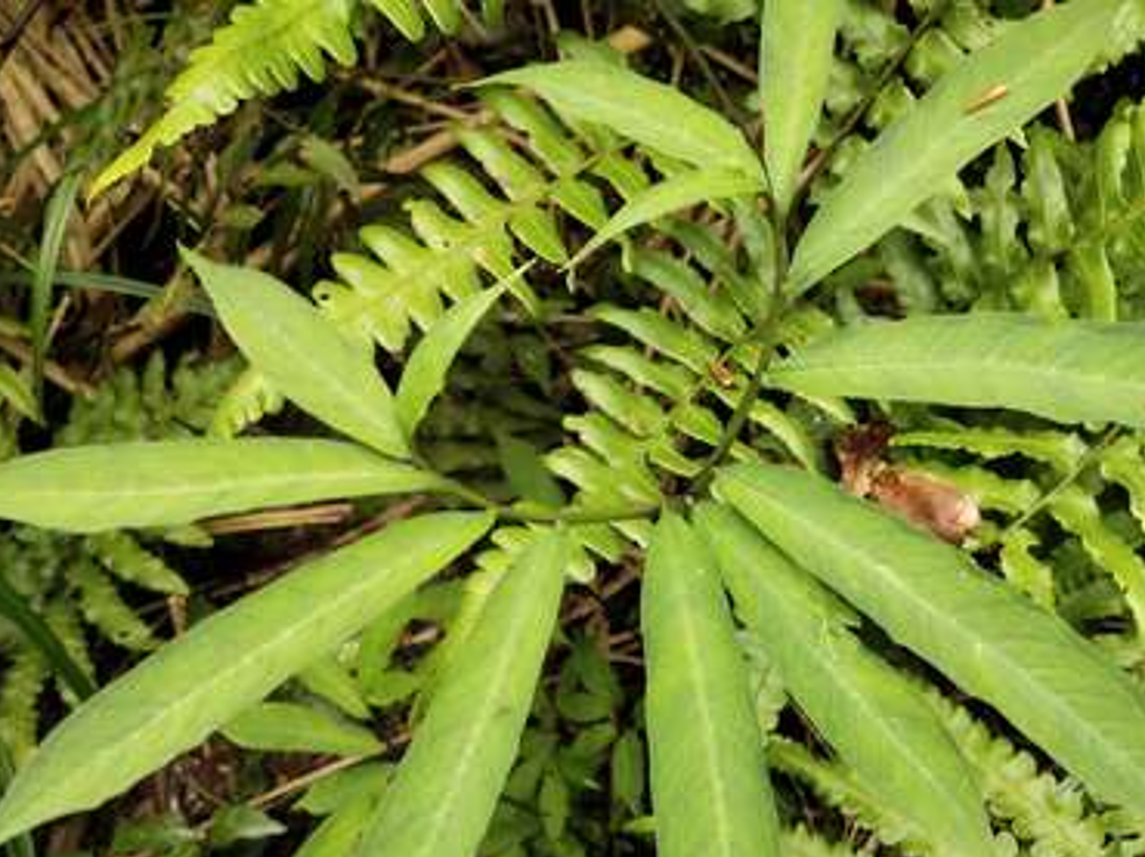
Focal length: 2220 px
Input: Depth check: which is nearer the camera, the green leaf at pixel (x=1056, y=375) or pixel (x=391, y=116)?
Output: green leaf at pixel (x=1056, y=375)
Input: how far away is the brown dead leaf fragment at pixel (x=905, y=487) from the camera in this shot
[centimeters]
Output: 62.2
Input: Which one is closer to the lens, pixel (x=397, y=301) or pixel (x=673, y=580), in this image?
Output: pixel (x=673, y=580)
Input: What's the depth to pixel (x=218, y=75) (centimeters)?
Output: 57.5
